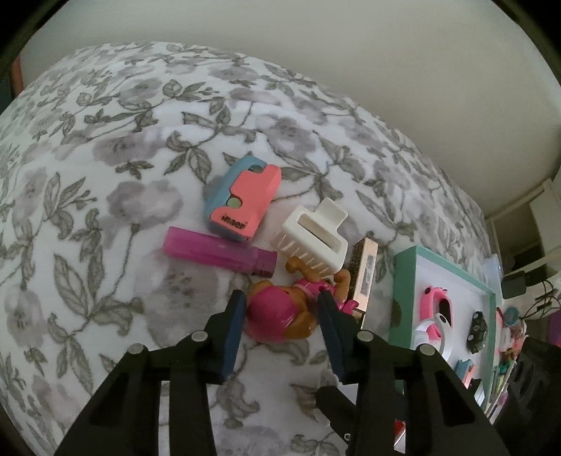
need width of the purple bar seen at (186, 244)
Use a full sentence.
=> The span of the purple bar seen at (186, 244) from edge to edge is 19 mm.
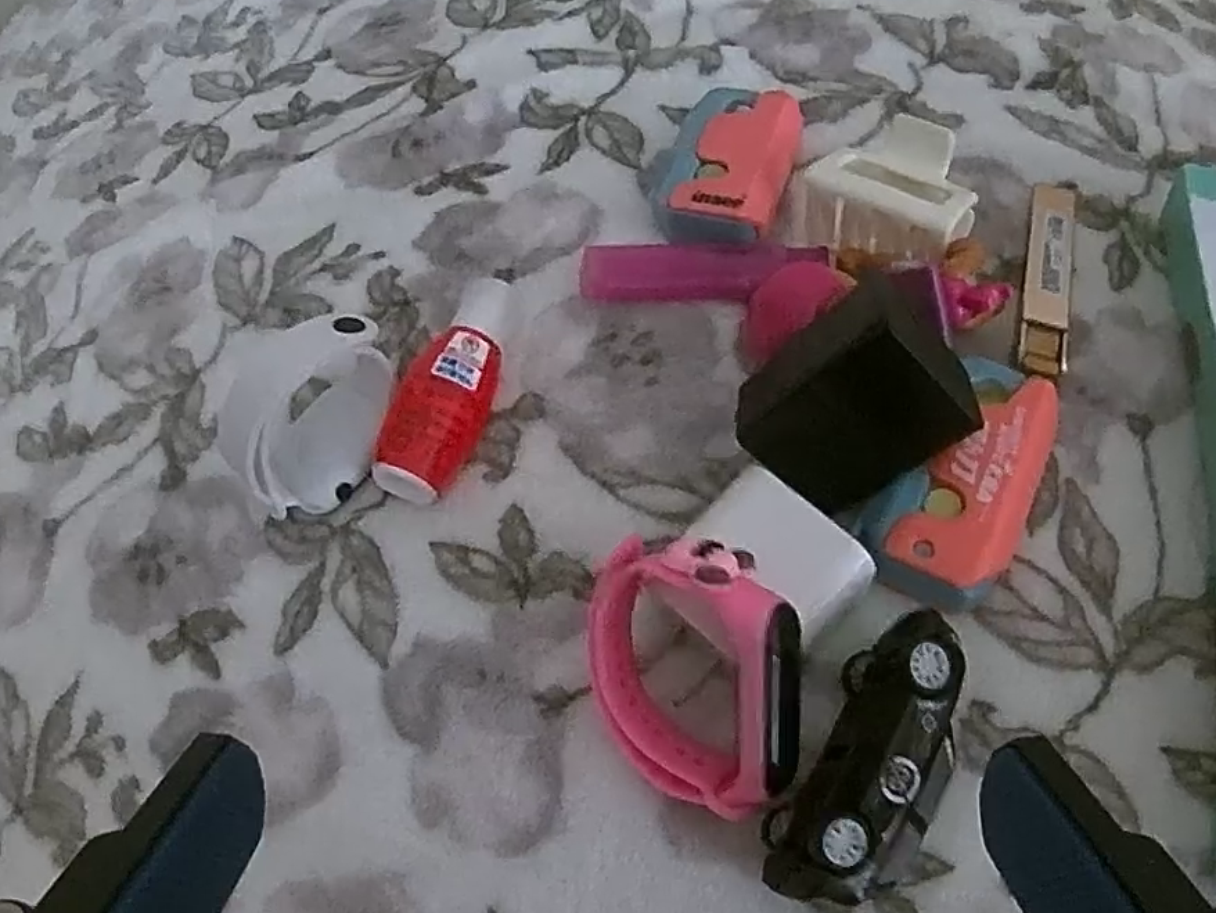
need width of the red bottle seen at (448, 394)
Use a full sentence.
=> The span of the red bottle seen at (448, 394) from edge to edge is 28 mm.
